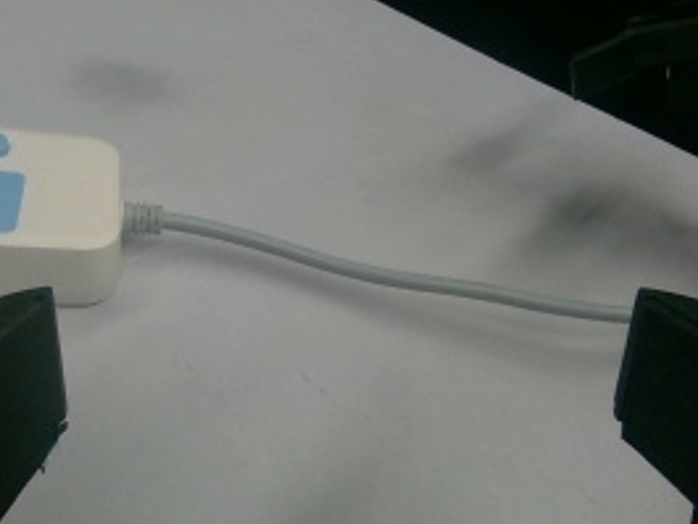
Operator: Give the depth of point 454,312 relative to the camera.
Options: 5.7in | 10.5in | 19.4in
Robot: 10.5in
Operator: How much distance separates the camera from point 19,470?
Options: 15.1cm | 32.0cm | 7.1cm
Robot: 7.1cm
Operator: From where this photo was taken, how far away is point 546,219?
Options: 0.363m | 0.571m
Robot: 0.363m
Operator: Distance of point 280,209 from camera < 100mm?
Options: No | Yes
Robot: No
